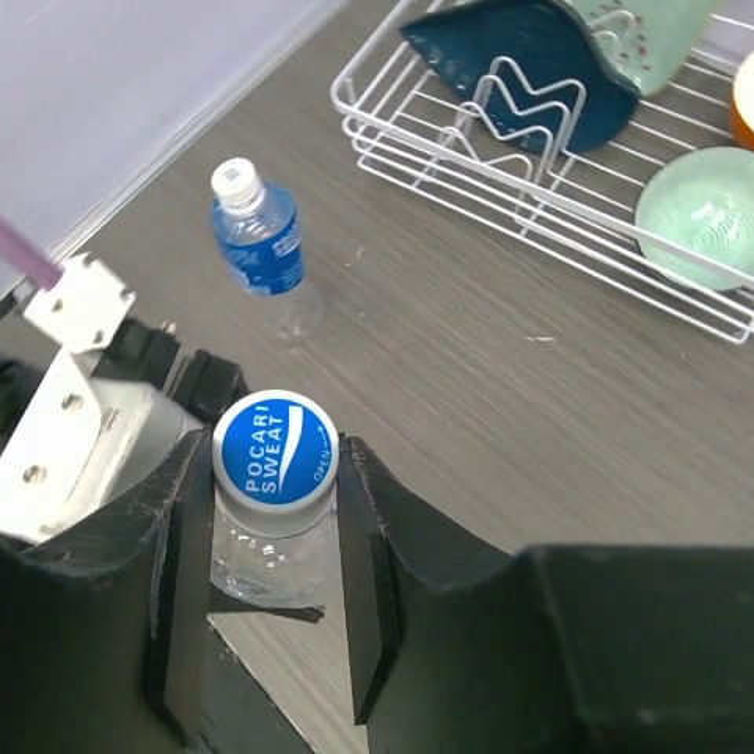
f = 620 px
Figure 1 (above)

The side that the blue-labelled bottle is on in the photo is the left.
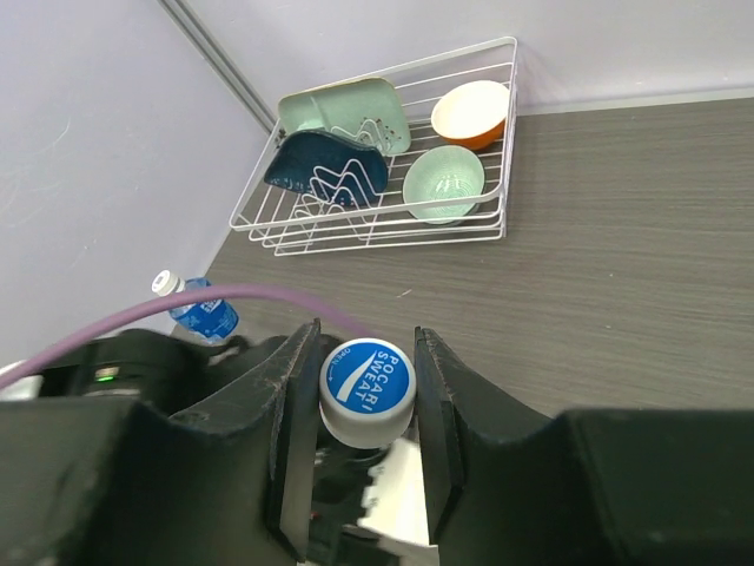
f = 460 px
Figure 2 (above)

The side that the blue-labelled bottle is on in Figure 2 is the left.
